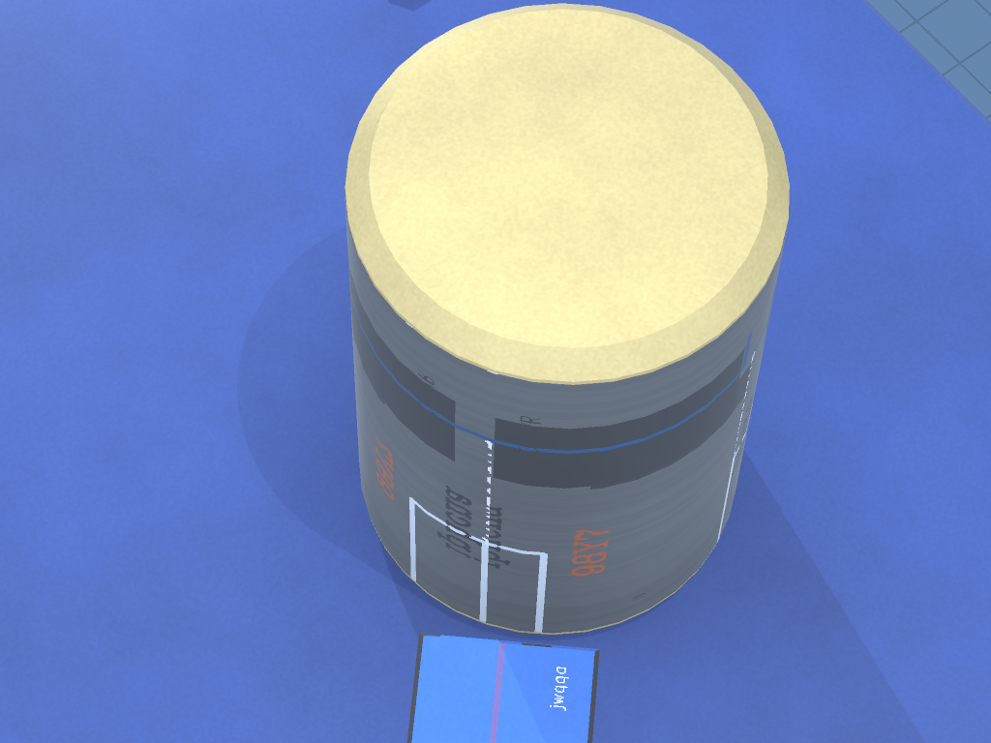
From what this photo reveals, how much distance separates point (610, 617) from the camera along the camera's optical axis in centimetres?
56.9

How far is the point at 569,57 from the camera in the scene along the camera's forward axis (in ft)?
1.662

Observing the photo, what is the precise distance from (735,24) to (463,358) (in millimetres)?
185

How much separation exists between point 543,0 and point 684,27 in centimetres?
3.1

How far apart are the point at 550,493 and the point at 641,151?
6.3cm

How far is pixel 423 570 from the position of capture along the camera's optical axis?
0.567 metres

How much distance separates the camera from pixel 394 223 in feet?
1.609

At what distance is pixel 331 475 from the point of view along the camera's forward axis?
0.591m

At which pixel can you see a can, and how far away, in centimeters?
[558,310], 48.3 centimeters

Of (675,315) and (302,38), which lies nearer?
(675,315)

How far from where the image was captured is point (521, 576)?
0.549 meters

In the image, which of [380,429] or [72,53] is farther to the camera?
[72,53]

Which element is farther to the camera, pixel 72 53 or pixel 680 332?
pixel 72 53

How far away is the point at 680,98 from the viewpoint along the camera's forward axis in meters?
0.503

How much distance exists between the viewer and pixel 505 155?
1.631 ft

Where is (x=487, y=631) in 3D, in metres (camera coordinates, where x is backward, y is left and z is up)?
(-0.576, 0.002, -0.050)

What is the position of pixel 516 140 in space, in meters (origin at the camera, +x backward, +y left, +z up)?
(-0.499, -0.003, 0.038)

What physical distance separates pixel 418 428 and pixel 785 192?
7.5cm
